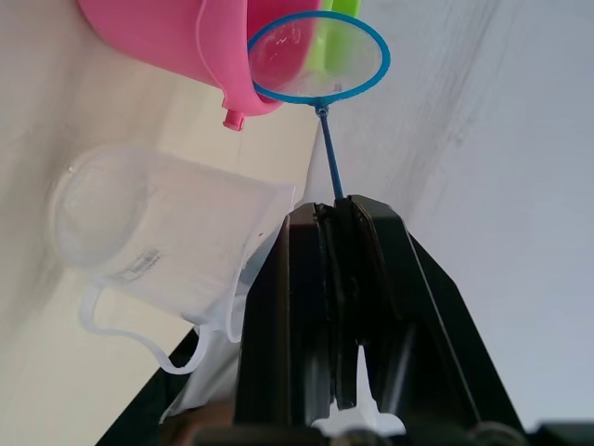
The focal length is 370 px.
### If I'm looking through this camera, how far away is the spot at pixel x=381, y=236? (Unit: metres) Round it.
0.07 metres

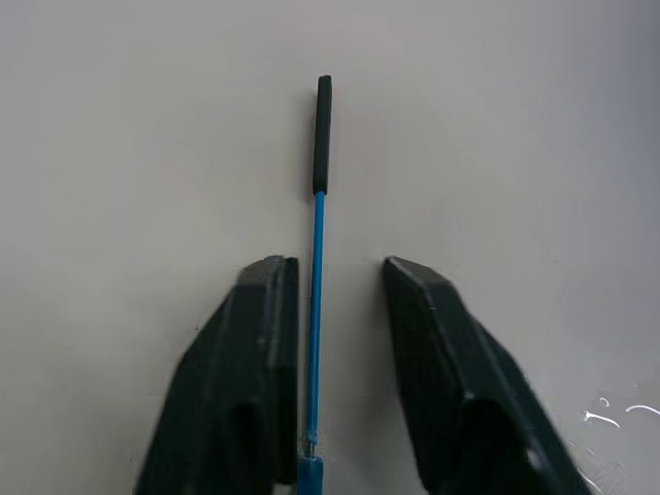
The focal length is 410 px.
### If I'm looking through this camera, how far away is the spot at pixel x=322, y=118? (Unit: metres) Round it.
0.11 metres

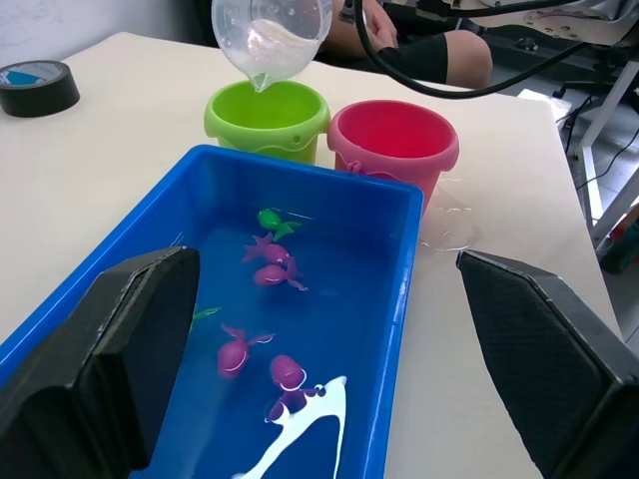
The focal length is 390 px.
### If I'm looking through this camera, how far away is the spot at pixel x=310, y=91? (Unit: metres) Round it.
0.41 metres

